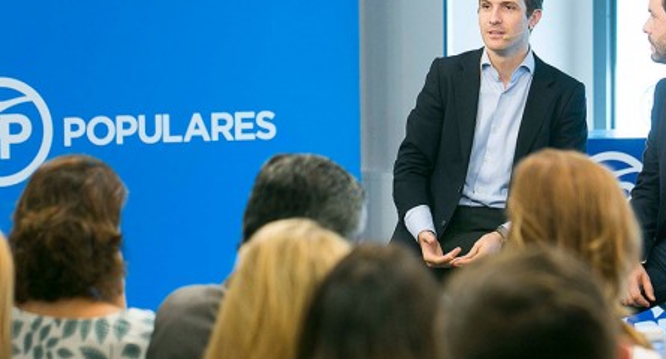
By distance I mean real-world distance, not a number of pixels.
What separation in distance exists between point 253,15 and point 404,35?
153 cm

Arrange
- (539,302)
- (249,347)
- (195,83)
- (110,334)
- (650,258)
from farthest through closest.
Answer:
(195,83)
(650,258)
(110,334)
(249,347)
(539,302)

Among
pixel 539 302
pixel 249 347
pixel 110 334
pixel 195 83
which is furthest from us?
pixel 195 83

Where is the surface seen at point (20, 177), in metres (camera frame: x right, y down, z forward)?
(-1.22, -0.01, 9.64)

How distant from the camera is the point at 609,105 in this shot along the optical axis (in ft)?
46.0

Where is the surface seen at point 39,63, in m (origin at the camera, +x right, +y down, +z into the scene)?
(-1.16, -0.46, 9.68)

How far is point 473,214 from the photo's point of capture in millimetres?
8634

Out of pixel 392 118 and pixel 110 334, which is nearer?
pixel 110 334

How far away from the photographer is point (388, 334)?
3.17m

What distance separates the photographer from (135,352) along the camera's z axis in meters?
4.88

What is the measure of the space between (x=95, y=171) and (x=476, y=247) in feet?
10.6

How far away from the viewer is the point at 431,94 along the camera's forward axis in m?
8.90

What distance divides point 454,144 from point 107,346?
4016 mm

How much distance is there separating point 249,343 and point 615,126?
1069 centimetres

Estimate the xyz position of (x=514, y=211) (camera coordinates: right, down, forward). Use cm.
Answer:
(38, 7, 513)

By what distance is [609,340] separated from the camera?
2.72m

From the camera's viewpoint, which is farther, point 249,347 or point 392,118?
point 392,118

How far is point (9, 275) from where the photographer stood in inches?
163

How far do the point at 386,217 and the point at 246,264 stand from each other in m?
7.94

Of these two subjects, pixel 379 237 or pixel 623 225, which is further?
pixel 379 237

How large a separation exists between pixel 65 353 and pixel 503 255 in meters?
1.85

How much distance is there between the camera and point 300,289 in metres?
3.62

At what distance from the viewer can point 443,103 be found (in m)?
8.89
